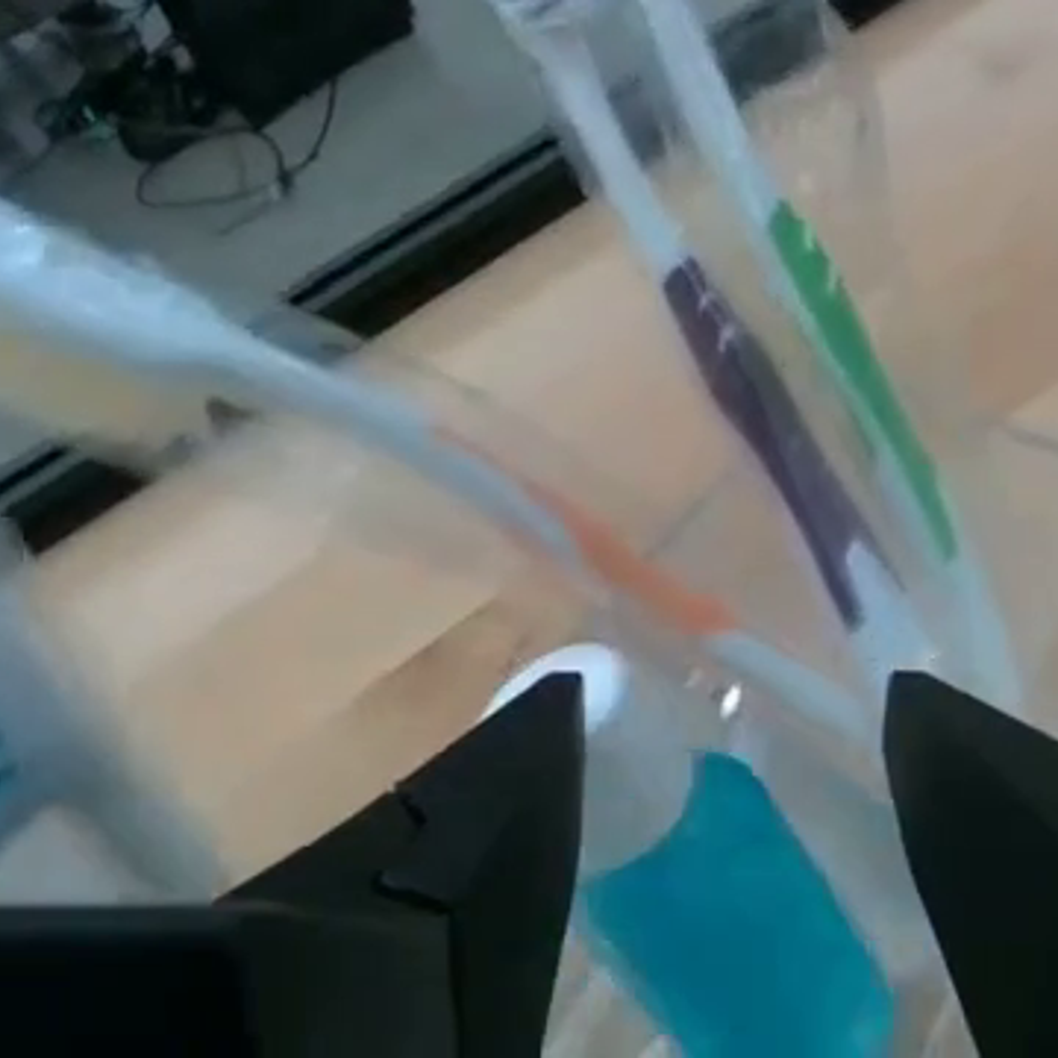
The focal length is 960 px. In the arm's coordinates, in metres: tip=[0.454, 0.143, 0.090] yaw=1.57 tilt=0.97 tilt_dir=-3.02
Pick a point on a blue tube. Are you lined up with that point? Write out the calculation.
Blue tube: pixel (721, 900)
Spot straight below the gripper: (744, 763)
Error right in the image ≈ -0.004 m
Error up in the image ≈ -0.015 m
Image right, in the arm's axes = (cos(yaw), sin(yaw)) = (cos(1.57), sin(1.57)) = (0.001, 1.000)
Image up, in the arm's axes = (-sin(yaw), cos(yaw)) = (-1.000, 0.001)
Move = error right × image right + error up × image up = -0.004 × (0.001, 1.000) + (-0.015) × (-1.000, 0.001) = (0.015, -0.004) m
Target = tip + move = (0.454, 0.143) + (0.015, -0.004) = (0.469, 0.139) m
Length of the move = √(0.015² + (-0.004)²) = 0.016 m
Lined up (within 0.02 m)? 0.016 < 0.02, so yes
